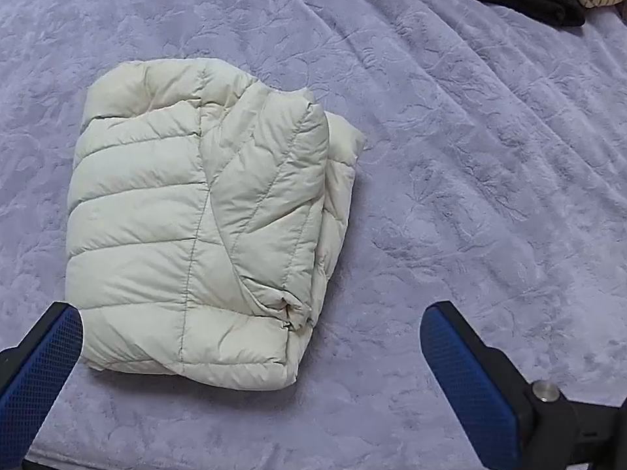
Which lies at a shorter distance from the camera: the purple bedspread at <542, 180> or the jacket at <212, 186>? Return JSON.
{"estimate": "jacket"}
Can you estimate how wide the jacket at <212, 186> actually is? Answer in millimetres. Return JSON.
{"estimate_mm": 232}
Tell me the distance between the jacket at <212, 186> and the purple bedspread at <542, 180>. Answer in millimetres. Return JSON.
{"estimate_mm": 356}
